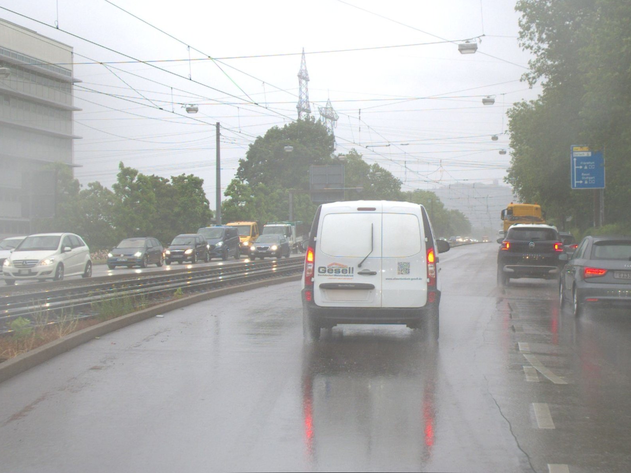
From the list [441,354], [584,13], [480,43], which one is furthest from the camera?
[584,13]

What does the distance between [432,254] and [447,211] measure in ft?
1.78

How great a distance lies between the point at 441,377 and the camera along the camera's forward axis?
16248mm

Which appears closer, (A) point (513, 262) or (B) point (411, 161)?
(B) point (411, 161)

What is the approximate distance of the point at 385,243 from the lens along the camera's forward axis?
16.2 m

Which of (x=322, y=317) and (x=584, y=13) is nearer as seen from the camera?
(x=322, y=317)

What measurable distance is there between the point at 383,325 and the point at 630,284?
6.36m

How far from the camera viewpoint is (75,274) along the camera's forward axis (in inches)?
1688

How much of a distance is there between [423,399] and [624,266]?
20.8ft

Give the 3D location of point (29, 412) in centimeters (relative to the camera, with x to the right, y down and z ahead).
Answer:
(-227, 138, 1074)

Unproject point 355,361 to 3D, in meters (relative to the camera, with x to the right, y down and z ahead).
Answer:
(0.49, 1.51, 16.40)

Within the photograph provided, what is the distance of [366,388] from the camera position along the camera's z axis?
53.3 ft

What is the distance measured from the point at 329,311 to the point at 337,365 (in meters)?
0.66

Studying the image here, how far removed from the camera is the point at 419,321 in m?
16.2

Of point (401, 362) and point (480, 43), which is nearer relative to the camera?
point (401, 362)

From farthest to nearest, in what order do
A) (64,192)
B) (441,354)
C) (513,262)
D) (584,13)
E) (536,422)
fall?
1. (64,192)
2. (584,13)
3. (513,262)
4. (441,354)
5. (536,422)

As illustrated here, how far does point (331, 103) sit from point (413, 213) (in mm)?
1646

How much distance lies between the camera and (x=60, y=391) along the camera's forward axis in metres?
11.9

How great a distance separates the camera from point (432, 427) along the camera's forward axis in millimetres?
16178

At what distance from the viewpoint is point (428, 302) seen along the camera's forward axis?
1622 cm

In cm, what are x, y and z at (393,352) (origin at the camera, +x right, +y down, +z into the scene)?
(94, 138, 1615)

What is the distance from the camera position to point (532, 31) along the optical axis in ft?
183

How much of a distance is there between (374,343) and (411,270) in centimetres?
98
